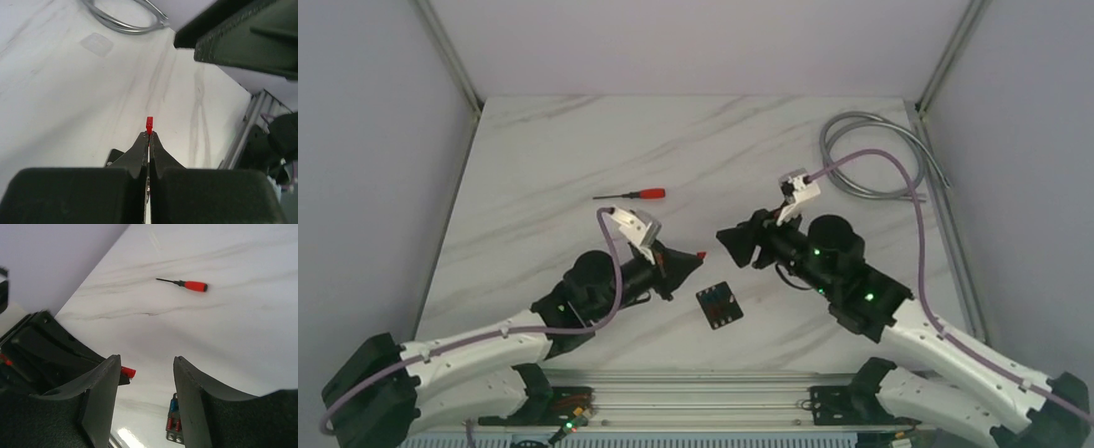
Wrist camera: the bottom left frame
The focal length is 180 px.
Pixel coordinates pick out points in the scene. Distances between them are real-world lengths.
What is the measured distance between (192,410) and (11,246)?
0.713 metres

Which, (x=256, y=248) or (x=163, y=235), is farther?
(x=163, y=235)

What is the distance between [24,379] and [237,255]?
1.643 ft

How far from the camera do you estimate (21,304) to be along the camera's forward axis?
2.080 ft

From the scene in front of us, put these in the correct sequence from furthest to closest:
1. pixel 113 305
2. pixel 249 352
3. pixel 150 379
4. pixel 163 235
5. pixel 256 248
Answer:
pixel 163 235 → pixel 113 305 → pixel 256 248 → pixel 150 379 → pixel 249 352

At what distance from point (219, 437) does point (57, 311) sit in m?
0.794

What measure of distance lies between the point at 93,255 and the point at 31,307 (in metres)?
0.310

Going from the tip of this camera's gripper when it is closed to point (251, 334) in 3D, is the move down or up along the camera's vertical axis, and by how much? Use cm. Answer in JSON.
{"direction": "up", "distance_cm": 2.3}

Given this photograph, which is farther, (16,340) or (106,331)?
(106,331)

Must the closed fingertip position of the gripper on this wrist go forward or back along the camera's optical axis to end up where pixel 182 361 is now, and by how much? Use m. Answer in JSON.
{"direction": "back", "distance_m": 0.022}

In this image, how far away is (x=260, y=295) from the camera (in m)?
0.382

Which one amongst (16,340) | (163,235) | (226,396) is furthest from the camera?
(163,235)

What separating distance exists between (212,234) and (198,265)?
0.392 ft

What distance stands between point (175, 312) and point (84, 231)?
1.654 feet

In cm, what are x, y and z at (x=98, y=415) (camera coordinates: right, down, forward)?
(-2.4, 3.6, 8.4)

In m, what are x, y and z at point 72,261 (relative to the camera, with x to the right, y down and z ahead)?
(-0.298, -0.287, 0.694)

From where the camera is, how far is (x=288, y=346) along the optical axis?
1.047ft

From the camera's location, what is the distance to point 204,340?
0.391 metres

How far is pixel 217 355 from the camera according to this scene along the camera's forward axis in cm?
36.5

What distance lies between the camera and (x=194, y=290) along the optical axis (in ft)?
1.481

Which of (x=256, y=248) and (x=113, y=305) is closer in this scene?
(x=256, y=248)

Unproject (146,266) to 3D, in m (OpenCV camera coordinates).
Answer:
(-0.011, -0.227, 0.586)

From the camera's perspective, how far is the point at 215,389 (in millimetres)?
79

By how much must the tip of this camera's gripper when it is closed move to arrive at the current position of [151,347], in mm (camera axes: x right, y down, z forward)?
(7, 7, 293)

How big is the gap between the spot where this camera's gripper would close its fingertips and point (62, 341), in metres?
0.106

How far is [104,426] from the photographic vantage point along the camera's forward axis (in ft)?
0.317

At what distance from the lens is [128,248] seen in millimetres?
681
